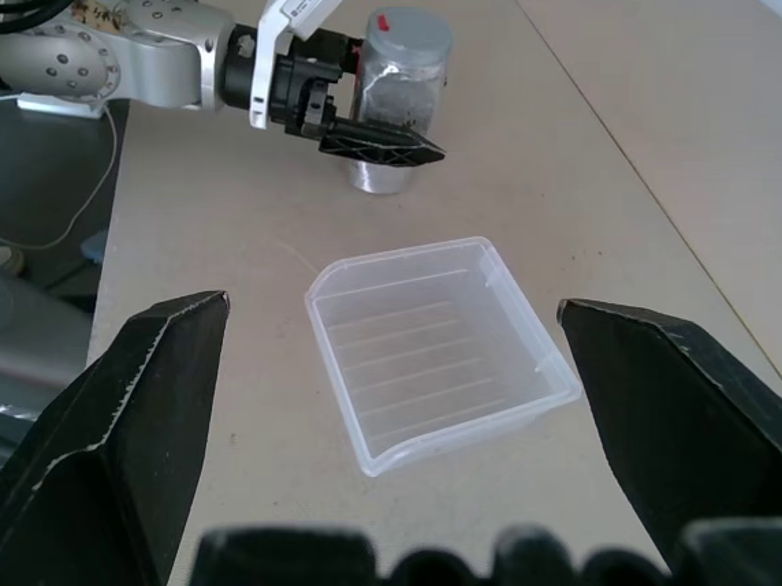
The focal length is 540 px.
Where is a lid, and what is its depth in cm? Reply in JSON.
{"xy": [412, 36], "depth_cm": 29.7}
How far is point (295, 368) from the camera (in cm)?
28.4
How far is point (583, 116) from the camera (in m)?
0.481
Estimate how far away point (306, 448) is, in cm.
25.9
